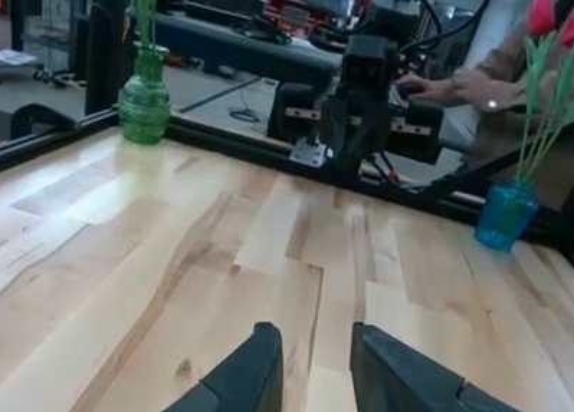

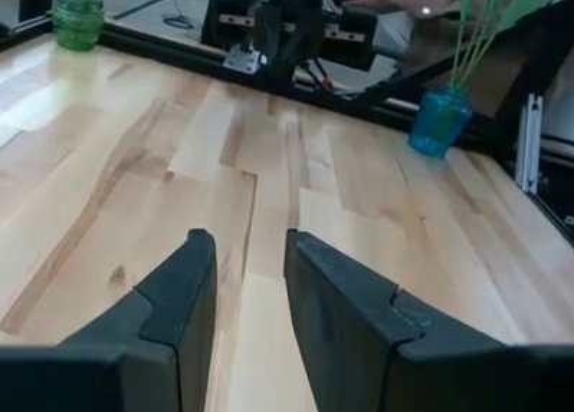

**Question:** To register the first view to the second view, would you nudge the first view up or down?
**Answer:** up

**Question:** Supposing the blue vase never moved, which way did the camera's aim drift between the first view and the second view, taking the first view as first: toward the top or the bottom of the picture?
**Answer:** the bottom

